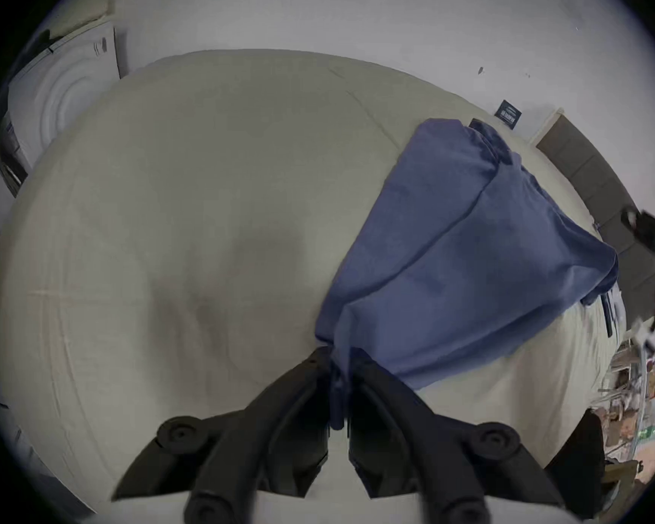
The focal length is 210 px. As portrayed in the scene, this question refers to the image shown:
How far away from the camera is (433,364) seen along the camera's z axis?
0.420ft

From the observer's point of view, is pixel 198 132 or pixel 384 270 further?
pixel 198 132

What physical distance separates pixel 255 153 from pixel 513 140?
907mm

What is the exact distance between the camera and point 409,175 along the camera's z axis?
0.200 m

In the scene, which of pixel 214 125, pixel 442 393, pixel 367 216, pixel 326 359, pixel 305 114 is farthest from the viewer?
pixel 305 114

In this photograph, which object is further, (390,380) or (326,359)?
(326,359)

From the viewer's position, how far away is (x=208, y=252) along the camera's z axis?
0.134 m

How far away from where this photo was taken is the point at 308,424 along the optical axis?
66 mm

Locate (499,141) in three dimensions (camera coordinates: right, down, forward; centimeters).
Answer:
(29.9, -21.5, 25.7)

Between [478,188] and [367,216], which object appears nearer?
[367,216]

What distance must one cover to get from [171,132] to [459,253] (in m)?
0.343

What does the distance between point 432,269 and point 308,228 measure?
0.334 ft

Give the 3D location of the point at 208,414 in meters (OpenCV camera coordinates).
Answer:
(-0.071, 0.088, 0.092)

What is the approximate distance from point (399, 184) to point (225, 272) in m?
0.170

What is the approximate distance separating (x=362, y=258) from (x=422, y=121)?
0.324m

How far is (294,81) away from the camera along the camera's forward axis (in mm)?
297

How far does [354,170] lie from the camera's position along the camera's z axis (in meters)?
0.194

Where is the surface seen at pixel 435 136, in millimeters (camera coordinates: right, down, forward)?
(154, -183, 250)

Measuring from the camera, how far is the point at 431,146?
23.5 centimetres

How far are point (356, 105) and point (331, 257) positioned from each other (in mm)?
275

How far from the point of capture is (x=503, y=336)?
141 millimetres

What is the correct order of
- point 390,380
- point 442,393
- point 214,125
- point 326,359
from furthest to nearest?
1. point 214,125
2. point 442,393
3. point 326,359
4. point 390,380

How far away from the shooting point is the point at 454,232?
0.581ft
